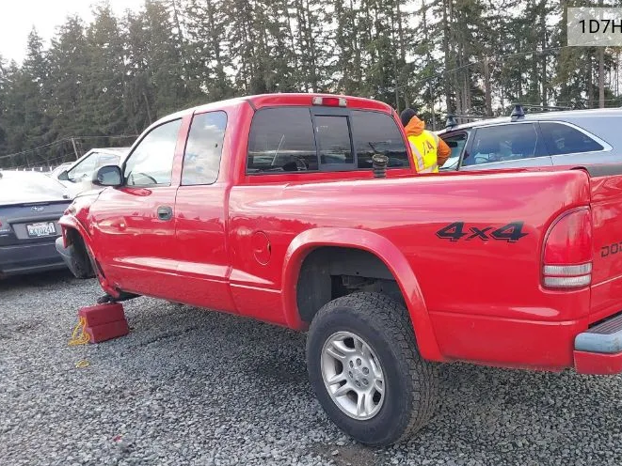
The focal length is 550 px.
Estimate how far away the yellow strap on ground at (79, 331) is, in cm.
509.4
